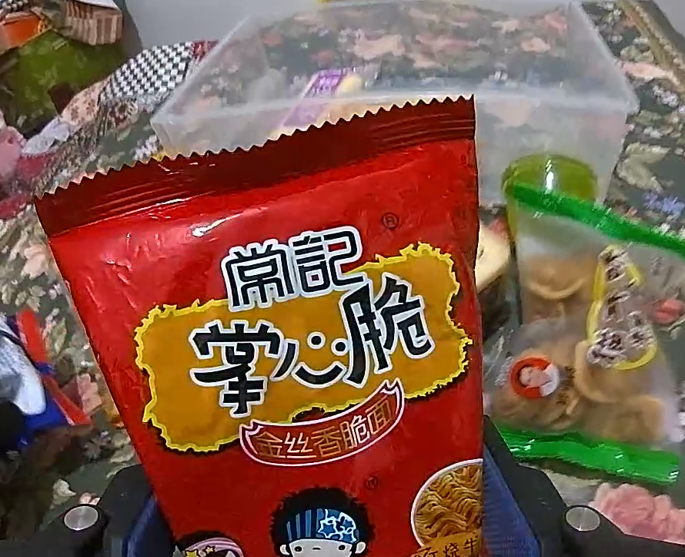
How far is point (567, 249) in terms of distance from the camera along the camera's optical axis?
165 mm

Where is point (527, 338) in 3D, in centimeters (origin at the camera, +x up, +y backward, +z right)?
(-2.1, -16.2, 6.7)

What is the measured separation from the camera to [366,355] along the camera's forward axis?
0.086 metres

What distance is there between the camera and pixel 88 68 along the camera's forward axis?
4.423 feet

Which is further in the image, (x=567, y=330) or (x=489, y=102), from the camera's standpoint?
(x=489, y=102)

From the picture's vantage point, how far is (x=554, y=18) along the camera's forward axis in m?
0.285

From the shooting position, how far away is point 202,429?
81 millimetres

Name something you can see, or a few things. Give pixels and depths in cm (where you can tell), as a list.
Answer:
- red noodle snack bag (296,353): 8.4 cm
- clear plastic bin (558,83)
- green cup (546,183)

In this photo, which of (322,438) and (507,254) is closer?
(322,438)

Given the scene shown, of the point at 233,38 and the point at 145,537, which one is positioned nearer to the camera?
the point at 145,537

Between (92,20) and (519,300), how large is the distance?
5.400 feet

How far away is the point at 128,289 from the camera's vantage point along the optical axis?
0.079m

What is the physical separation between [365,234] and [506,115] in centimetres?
15.4

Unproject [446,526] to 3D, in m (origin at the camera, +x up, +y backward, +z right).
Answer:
(-0.052, -0.090, 0.023)

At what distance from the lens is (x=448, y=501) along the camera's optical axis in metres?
0.090

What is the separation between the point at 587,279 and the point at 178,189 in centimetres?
13.6

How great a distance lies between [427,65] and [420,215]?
309 mm

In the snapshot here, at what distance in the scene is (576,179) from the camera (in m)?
0.201
